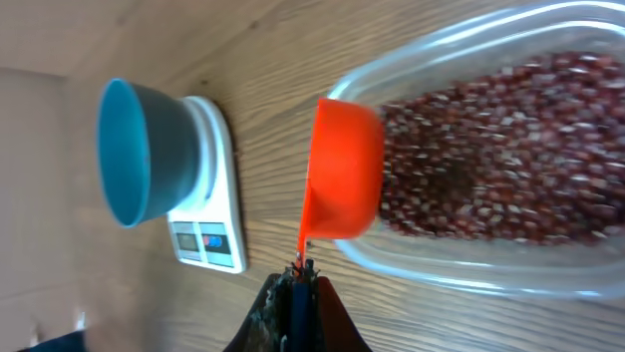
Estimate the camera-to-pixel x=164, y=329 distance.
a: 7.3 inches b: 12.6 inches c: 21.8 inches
c: 21.8 inches
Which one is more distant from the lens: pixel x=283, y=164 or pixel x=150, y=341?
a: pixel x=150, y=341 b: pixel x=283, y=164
a: pixel x=150, y=341
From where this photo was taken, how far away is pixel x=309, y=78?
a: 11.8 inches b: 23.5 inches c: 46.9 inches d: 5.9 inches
a: 11.8 inches
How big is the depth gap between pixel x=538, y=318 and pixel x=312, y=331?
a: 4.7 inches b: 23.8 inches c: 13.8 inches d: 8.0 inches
a: 4.7 inches
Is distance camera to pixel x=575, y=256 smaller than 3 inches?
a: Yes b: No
b: No
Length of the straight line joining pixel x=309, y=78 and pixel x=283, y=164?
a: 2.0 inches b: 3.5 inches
b: 3.5 inches
